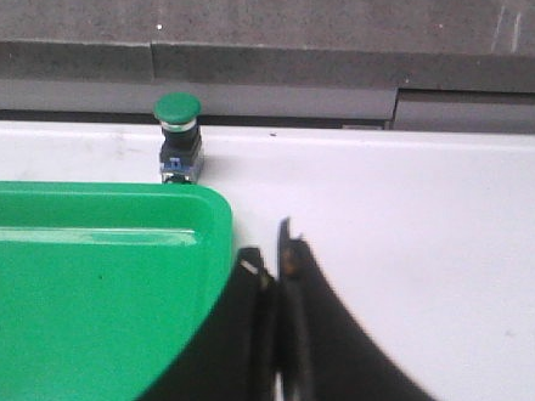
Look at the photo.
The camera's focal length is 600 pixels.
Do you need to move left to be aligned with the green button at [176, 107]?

Yes

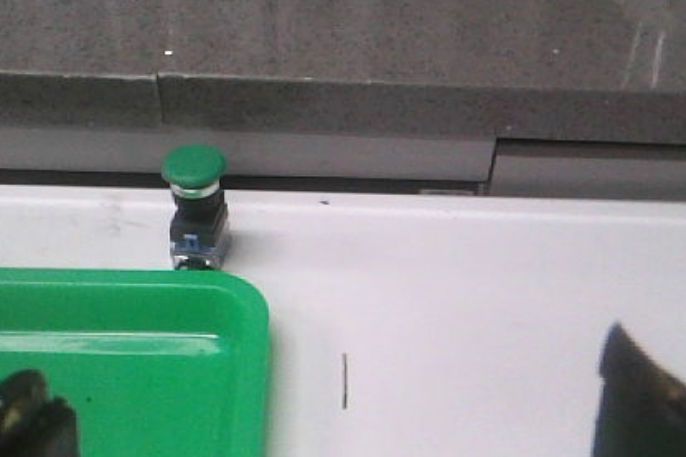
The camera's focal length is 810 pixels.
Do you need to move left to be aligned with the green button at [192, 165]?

Yes

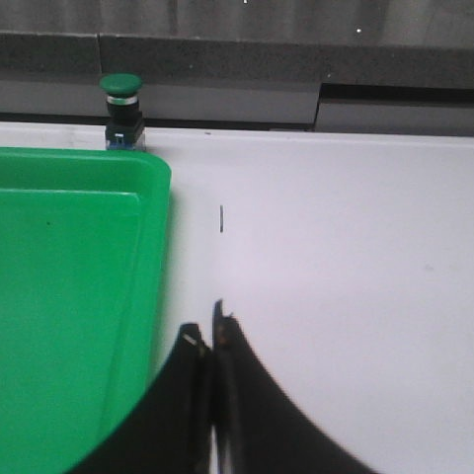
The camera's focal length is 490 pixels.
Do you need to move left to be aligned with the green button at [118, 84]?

Yes

